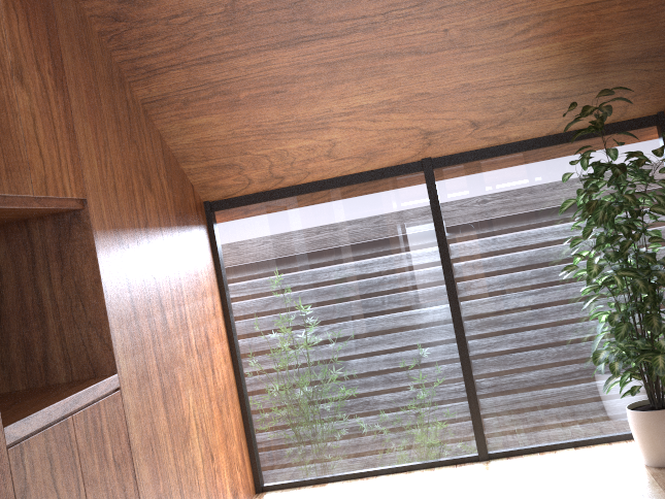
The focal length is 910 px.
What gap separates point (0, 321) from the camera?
11.0 ft

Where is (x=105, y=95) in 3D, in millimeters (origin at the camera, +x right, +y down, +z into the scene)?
(-921, -625, 3654)

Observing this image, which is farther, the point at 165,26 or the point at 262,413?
the point at 262,413

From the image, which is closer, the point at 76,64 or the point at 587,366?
the point at 76,64

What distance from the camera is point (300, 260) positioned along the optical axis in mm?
4821

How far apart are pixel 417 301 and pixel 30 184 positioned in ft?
7.89

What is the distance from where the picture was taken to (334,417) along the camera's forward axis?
483 centimetres

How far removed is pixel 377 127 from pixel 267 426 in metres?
1.69

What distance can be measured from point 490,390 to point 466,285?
55cm

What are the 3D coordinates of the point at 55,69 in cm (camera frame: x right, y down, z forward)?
(-99, -64, 319)

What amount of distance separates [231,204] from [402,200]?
0.90 metres

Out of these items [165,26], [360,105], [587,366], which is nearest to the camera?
[165,26]

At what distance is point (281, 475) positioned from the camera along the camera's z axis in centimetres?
488

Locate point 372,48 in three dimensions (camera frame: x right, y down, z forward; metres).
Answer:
(0.17, -0.87, 3.94)

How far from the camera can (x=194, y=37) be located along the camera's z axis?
377cm

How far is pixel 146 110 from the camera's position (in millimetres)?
4151

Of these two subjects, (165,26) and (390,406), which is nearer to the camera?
(165,26)

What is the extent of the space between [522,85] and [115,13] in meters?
1.87

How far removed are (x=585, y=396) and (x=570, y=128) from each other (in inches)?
52.8

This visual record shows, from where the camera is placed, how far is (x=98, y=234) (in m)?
3.33

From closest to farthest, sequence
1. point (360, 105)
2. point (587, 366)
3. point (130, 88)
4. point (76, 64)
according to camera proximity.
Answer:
point (76, 64) < point (130, 88) < point (360, 105) < point (587, 366)

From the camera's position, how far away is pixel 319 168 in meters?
4.68

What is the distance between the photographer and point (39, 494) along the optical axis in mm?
2585
